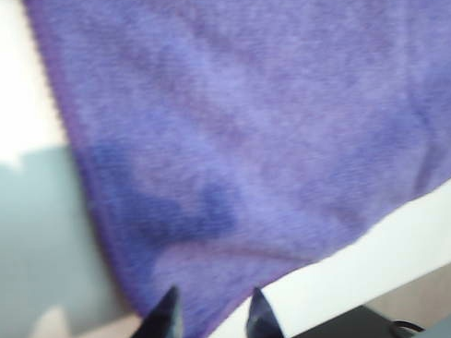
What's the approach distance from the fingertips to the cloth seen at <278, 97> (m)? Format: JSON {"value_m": 0.082}
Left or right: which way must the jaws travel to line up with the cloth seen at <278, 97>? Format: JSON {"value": "right"}
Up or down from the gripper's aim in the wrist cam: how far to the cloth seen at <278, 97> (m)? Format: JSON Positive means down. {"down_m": -0.015}
